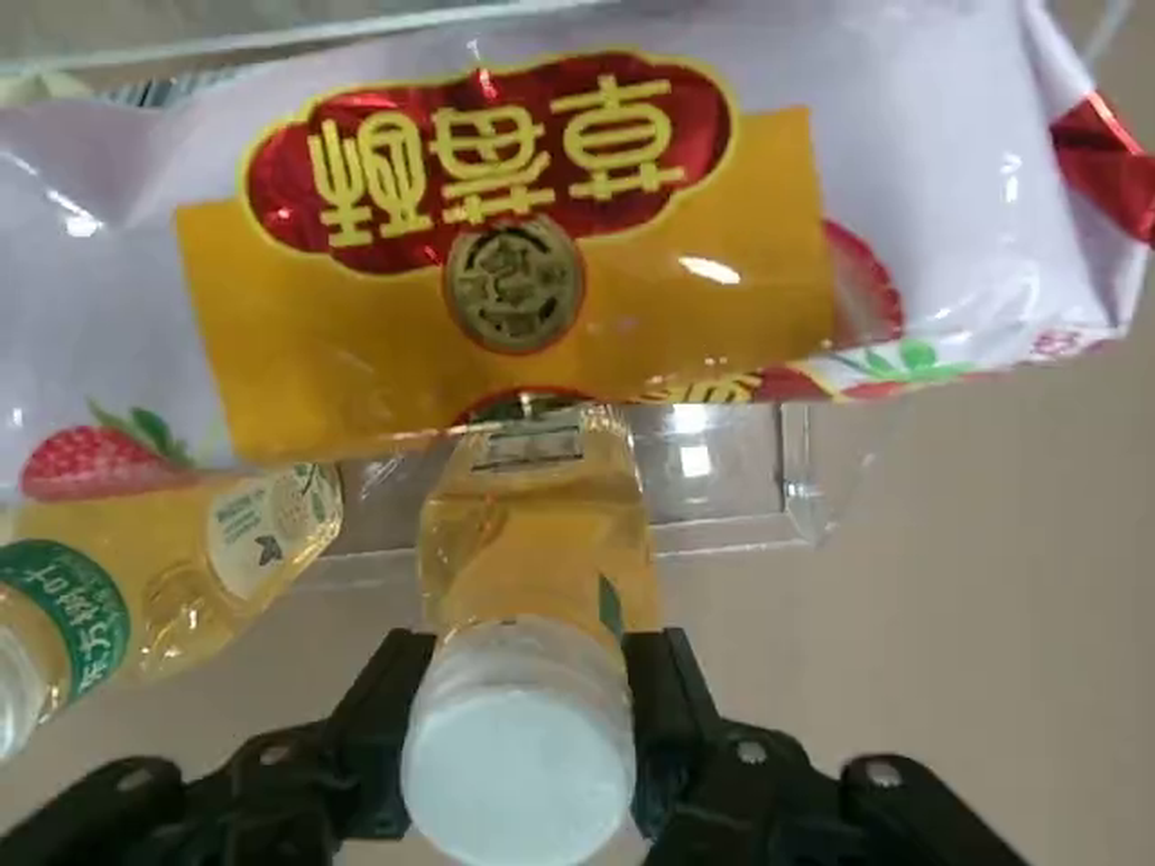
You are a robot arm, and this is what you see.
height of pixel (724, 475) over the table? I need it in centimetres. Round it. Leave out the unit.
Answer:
0
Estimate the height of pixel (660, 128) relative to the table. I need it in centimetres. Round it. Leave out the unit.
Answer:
17
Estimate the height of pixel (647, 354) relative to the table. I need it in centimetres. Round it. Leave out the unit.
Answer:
17
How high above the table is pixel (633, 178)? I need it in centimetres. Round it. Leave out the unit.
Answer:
17
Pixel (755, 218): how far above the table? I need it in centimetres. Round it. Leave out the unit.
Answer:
17
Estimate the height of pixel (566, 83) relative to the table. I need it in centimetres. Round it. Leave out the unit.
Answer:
17
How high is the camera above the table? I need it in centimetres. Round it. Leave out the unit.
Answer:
27
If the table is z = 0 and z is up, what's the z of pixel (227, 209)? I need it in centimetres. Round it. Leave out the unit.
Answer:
17
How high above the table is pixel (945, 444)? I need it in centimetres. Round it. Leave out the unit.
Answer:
0
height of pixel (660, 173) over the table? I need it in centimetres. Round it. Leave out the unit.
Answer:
17
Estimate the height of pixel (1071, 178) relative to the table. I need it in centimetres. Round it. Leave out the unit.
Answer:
17
